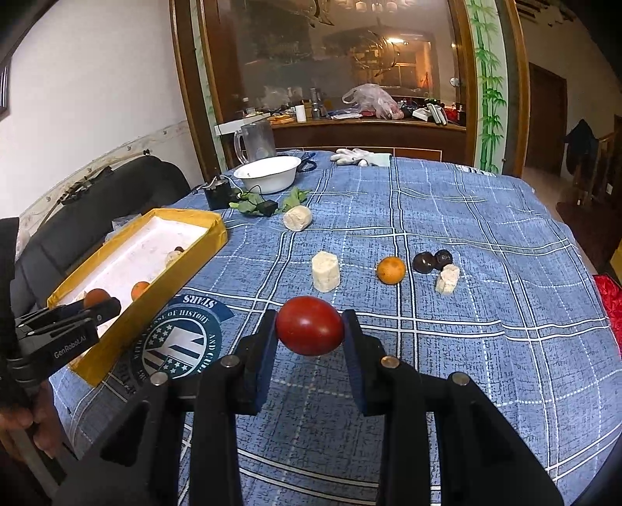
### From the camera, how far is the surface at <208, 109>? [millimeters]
1212 mm

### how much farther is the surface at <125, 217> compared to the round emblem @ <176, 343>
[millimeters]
535 mm

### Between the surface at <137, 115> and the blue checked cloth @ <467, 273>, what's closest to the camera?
the blue checked cloth @ <467, 273>

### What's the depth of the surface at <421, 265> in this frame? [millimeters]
255 mm

